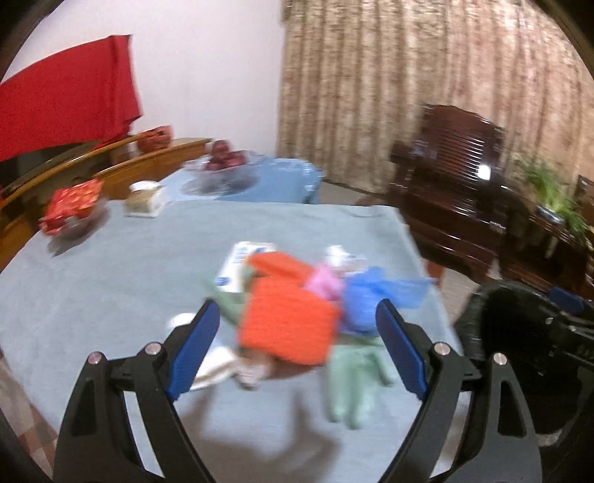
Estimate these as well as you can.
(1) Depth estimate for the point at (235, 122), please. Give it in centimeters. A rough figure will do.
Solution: It's about 195 cm away.
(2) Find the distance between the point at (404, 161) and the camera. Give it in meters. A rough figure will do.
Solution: Looks like 1.15 m.
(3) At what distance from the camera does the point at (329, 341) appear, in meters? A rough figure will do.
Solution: I'd say 0.22 m.
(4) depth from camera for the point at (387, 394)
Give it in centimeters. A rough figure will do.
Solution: Roughly 20 cm.
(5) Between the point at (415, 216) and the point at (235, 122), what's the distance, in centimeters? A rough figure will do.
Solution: 181 cm or so.
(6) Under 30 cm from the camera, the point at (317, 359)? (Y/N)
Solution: Y
